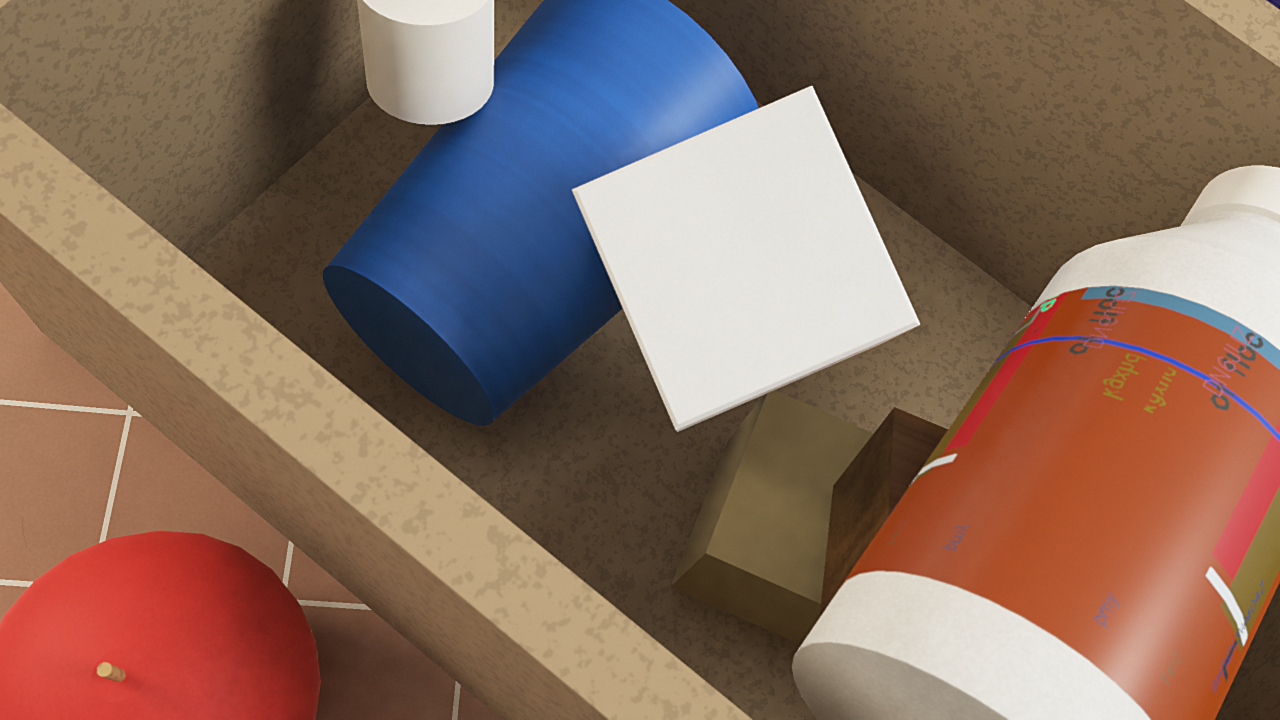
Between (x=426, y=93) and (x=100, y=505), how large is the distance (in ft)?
0.432

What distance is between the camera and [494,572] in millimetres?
178

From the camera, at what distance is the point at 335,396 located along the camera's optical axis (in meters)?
0.184

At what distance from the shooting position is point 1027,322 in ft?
0.754

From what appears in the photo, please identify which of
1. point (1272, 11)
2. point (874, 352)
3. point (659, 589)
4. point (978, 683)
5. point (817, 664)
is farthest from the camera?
point (874, 352)

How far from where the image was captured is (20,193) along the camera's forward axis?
0.188 metres

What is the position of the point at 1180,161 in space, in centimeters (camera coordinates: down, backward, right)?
(-4.6, -27.3, 12.6)

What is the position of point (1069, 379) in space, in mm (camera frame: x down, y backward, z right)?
(3, -204, 75)

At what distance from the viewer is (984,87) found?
29.5cm

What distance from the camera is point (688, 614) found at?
0.299m

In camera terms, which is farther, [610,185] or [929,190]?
[929,190]

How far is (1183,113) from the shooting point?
26.3 centimetres

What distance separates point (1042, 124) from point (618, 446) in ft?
0.444

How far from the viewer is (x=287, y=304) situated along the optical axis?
31.1 cm

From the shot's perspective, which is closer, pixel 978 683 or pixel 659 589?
pixel 978 683

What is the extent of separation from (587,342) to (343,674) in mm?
106

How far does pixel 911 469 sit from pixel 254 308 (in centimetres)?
17.6
